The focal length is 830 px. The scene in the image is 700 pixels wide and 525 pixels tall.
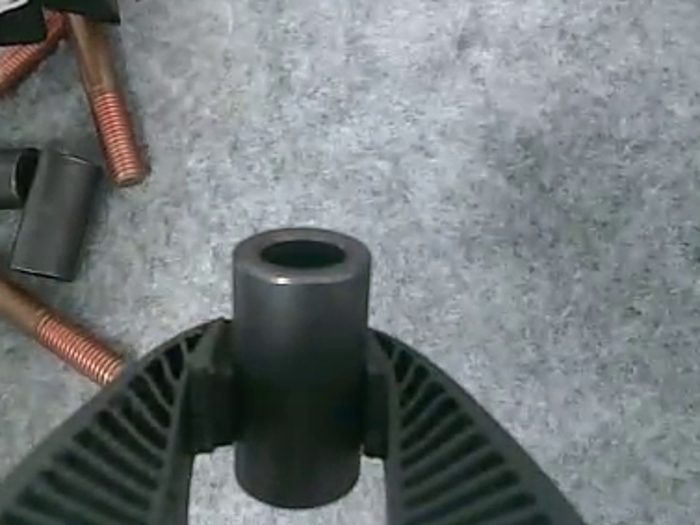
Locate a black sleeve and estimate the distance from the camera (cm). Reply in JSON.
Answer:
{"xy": [303, 323], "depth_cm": 11.1}

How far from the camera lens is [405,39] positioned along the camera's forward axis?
0.232 m

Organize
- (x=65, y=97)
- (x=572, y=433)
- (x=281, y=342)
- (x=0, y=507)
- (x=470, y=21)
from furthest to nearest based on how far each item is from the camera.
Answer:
(x=65, y=97), (x=470, y=21), (x=572, y=433), (x=281, y=342), (x=0, y=507)

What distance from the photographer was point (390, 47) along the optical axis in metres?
0.232

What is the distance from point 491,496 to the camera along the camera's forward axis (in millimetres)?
94

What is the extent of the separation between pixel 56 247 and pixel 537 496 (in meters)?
0.174

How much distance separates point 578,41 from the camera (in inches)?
8.64

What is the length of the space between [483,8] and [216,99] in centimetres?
8.1

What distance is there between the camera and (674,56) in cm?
21.2

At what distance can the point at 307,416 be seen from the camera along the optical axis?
4.61 inches

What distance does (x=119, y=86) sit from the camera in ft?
0.809

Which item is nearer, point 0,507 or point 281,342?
point 0,507

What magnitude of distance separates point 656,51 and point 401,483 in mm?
159

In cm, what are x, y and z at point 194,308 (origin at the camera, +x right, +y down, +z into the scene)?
(-4.3, 1.3, 23.3)

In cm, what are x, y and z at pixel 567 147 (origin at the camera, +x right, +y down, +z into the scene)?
(5.6, -3.0, 21.5)

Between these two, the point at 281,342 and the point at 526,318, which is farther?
the point at 526,318

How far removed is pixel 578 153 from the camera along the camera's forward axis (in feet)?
0.702
